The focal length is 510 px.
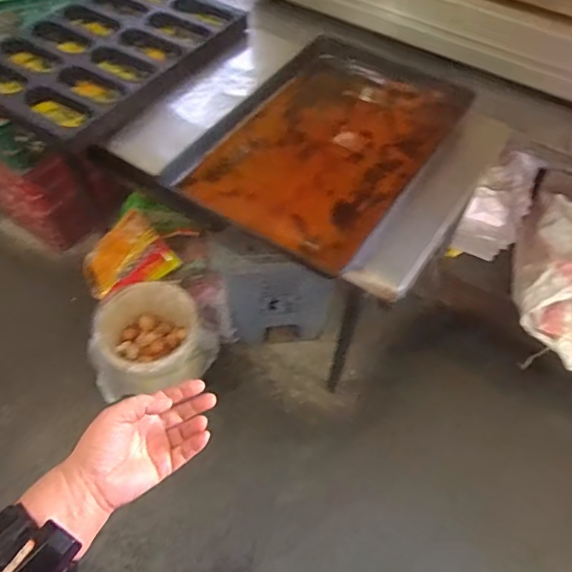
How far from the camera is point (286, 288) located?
1.350 meters

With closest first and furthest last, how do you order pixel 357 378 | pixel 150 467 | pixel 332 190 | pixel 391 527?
pixel 150 467 → pixel 332 190 → pixel 391 527 → pixel 357 378

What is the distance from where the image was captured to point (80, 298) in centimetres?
177.1

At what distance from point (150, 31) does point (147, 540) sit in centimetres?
128.2

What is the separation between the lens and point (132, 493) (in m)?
0.455

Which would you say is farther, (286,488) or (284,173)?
(286,488)

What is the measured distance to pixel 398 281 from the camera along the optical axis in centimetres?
87.9

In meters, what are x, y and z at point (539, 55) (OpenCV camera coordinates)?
(0.626, -0.570, 1.261)

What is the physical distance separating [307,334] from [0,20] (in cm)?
131.6

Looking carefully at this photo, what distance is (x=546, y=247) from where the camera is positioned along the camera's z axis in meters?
1.490

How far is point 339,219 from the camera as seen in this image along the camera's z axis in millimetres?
964

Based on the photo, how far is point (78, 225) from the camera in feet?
6.234

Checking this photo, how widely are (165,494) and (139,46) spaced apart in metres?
1.148

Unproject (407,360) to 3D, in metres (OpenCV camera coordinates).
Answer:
(0.385, 0.237, 1.615)

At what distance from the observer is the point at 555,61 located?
124.1 centimetres

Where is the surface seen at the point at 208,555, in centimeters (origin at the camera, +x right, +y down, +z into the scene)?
(-19.8, 69.2, 131.1)

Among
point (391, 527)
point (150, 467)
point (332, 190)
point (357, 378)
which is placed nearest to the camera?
point (150, 467)

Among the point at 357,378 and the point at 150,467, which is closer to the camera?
the point at 150,467

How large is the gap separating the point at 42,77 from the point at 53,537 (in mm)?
1115

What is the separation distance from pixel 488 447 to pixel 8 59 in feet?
5.470

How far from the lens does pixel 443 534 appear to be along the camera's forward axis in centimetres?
141.8

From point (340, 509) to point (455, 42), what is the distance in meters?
1.327

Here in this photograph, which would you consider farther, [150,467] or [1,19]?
[1,19]
